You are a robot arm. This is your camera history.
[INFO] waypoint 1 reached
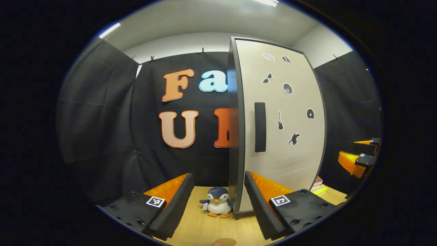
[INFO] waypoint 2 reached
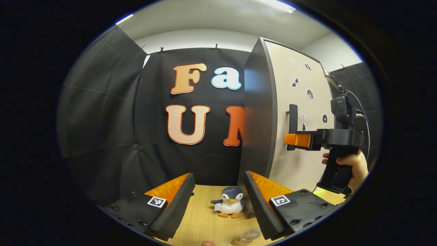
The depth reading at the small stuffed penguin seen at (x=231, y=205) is 356 mm.
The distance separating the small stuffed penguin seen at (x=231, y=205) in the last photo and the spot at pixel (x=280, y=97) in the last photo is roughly 520 mm.
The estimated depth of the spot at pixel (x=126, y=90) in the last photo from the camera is 582 mm.
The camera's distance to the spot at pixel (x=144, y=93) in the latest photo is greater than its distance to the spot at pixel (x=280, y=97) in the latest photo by 422 mm.
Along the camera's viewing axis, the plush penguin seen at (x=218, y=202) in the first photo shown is 373 mm out.
